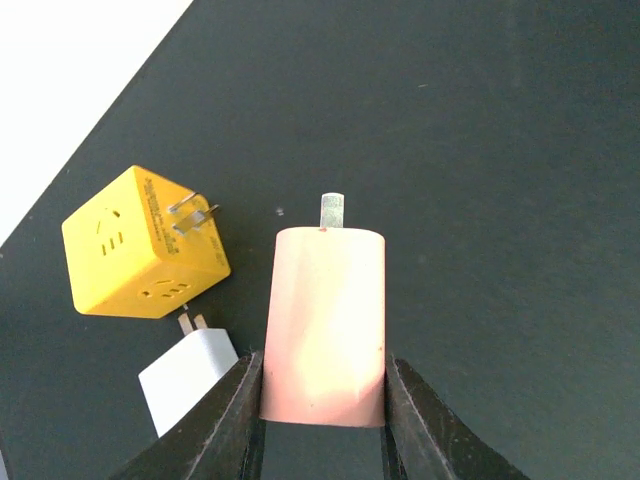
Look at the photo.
Prompt: Judging by the camera image, is 'the gripper is not to the right of the white adapter' false or true?
Response: false

Prompt: In a camera frame with z pointing forward, is the z-offset from the yellow cube at pixel (145, 243) to the pink plug positive or negative?
Response: negative

Prompt: In the camera image, is it false that the pink plug isn't on the white adapter's left?
Response: no

Prompt: A rope from the camera is just long enough to reach the pink plug. Would it reach the yellow cube at pixel (145, 243) too?
Response: no

Prompt: Suppose the image is rotated 180 degrees. Which of the pink plug or the yellow cube at pixel (145, 243) would end up nearer the top edge?
Response: the pink plug

Prompt: To swap the places of the yellow cube at pixel (145, 243) and the pink plug, which way in the image must the pink plug move, left or right?
Response: left

